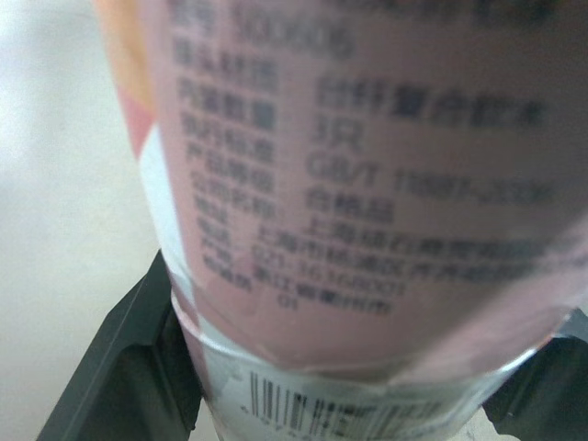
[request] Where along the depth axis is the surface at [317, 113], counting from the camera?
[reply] 4.0 cm
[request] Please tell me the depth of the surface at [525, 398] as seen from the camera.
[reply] 6.2 cm
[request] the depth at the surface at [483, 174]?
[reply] 4.1 cm
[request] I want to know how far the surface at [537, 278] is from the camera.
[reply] 5.0 cm
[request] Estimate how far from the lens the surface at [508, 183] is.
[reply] 4.1 cm
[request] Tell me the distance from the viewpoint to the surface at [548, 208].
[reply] 4.3 cm
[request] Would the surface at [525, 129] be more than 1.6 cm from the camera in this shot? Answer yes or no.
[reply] yes
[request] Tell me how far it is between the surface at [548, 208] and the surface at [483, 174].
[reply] 1.0 cm
